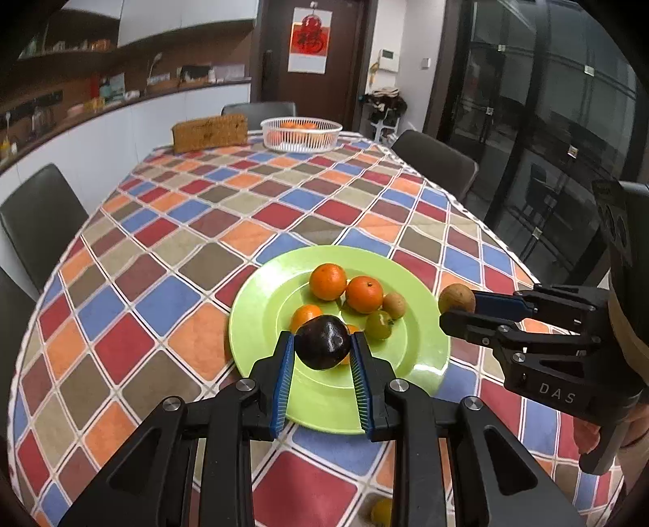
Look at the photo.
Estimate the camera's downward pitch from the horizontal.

41 deg

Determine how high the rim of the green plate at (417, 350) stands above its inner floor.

1.5 centimetres

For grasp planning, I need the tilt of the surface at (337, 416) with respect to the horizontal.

16 deg

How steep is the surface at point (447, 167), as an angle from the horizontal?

62 deg

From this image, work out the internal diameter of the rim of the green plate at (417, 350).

19.8 centimetres

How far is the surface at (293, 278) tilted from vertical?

67 deg

